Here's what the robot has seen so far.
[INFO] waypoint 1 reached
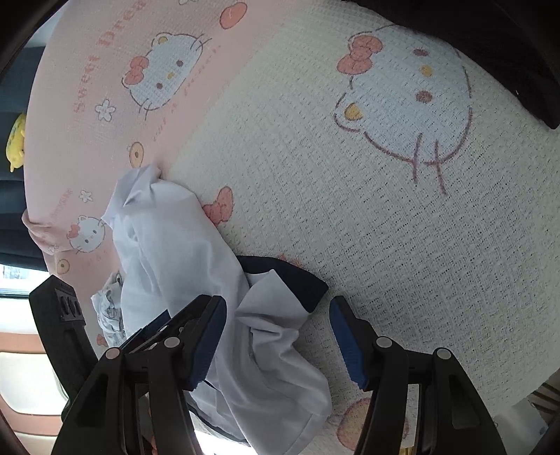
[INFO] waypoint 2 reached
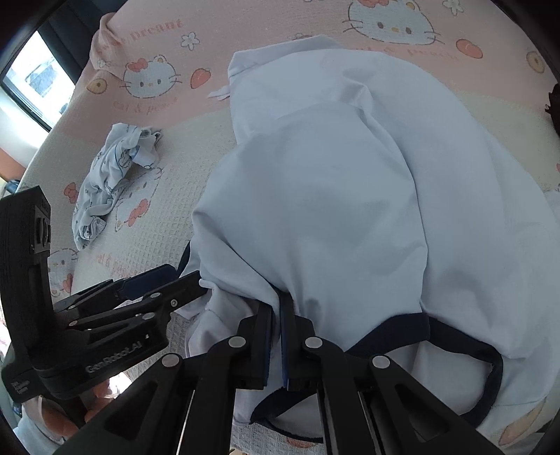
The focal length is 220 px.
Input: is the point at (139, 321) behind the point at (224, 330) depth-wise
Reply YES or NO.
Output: NO
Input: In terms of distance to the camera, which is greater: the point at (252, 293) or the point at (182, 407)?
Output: The point at (252, 293) is more distant.
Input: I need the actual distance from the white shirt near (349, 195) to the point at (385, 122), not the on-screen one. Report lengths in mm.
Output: It's about 68 millimetres.
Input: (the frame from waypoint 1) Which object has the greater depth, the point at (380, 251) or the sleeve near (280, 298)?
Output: The farther one is the sleeve near (280, 298).
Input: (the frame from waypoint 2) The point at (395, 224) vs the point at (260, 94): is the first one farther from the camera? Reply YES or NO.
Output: NO
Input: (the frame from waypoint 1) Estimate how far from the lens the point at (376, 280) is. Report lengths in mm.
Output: The depth is 105 millimetres.
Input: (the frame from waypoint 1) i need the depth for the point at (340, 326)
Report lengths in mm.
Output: The depth is 95 millimetres.
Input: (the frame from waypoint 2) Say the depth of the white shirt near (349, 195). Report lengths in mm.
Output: I'd estimate 110 millimetres.
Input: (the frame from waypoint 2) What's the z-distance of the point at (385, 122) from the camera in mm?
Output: 119 millimetres or so.
